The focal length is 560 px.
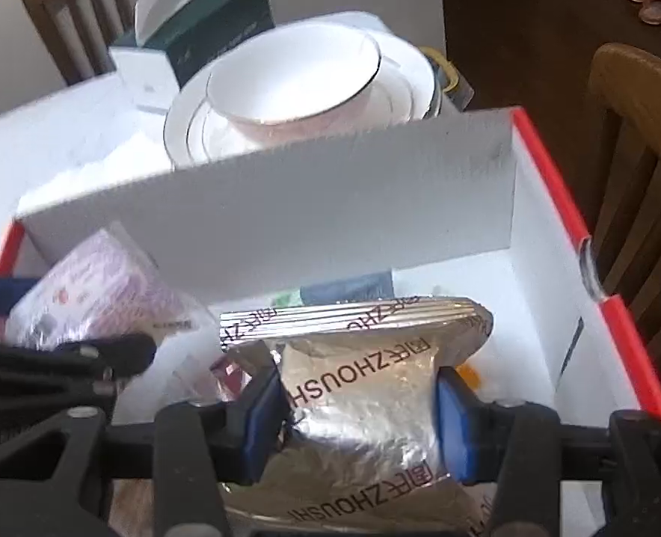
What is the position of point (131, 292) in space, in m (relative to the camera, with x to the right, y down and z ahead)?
(-0.081, 0.010, 0.217)

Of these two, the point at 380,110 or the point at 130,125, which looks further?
the point at 130,125

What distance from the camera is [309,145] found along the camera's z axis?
0.263 meters

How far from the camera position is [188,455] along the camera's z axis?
0.258ft

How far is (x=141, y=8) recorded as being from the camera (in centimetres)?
42.9

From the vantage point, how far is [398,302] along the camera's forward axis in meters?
0.156

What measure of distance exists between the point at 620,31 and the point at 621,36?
0.106 feet

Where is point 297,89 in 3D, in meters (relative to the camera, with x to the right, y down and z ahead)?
(-0.024, -0.126, 0.378)

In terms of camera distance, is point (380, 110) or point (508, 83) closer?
point (380, 110)

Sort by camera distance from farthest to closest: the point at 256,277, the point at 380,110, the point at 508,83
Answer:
1. the point at 508,83
2. the point at 380,110
3. the point at 256,277

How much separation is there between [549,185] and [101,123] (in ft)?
1.489

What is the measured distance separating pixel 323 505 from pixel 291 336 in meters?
0.046

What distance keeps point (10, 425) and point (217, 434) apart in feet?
0.229

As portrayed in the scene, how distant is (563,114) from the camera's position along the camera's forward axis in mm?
1528

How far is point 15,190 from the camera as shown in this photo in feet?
1.585

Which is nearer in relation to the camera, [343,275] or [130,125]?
[343,275]

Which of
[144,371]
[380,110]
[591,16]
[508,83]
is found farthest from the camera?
[591,16]

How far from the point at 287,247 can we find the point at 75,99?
406mm

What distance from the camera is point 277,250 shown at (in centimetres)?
31.4

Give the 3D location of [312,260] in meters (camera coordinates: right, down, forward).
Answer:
(-0.010, -0.005, 0.324)

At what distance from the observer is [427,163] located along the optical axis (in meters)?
0.276

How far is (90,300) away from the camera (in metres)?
0.211

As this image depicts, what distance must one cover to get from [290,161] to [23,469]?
21.4 centimetres
